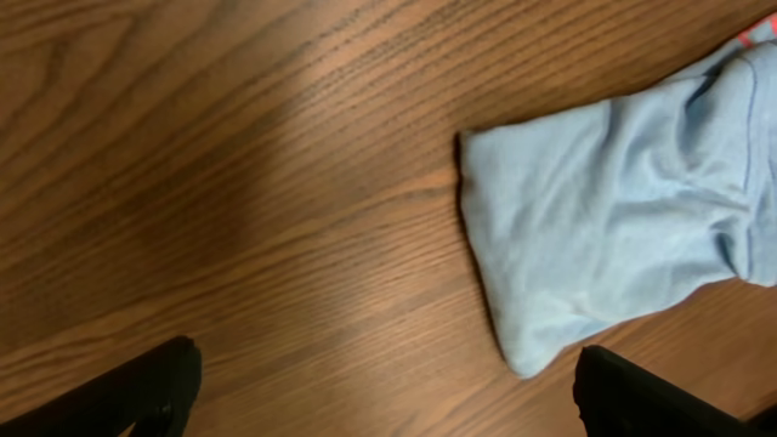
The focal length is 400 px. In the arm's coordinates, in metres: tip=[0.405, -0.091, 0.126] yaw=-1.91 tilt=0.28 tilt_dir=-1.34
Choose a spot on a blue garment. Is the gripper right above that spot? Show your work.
Blue garment: at (619, 206)
Where the gripper would land: (330, 209)
Offset right in the image ≈ 0.184 m
Offset up in the image ≈ -0.005 m
Image right, in the arm's axes = (cos(yaw), sin(yaw)) = (cos(-1.91), sin(-1.91)) = (-0.333, -0.943)
Image up, in the arm's axes = (-sin(yaw), cos(yaw)) = (0.943, -0.333)
Move = offset right * image right + offset up * image up = 0.184 * (-0.333, -0.943) + (-0.005) * (0.943, -0.333) = (-0.066, -0.172) m
Goal = tip + move = (0.405, -0.091) + (-0.066, -0.172) = (0.339, -0.263) m
Length of the move = sqrt((-0.066)^2 + (-0.172)^2) = 0.184 m
Lined up (within 0.02 m)? 0.184 >= 0.02, so no
